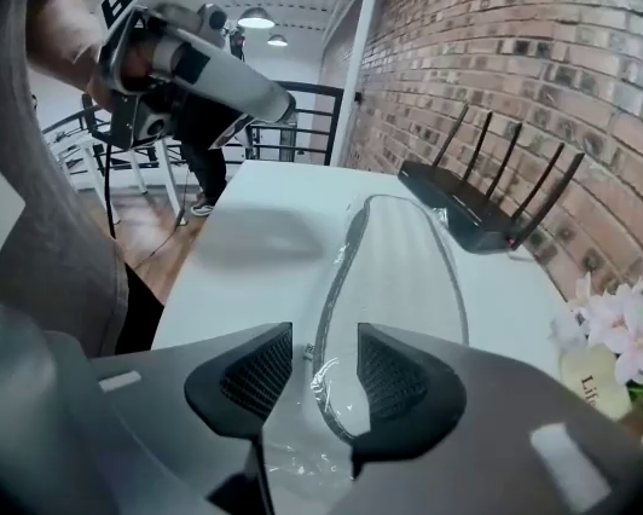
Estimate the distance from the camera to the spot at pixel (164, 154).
764mm.

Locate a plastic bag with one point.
(325, 378)

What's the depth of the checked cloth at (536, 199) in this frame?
I don't see the checked cloth anywhere in the frame.

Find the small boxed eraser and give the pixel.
I can't spot any small boxed eraser.

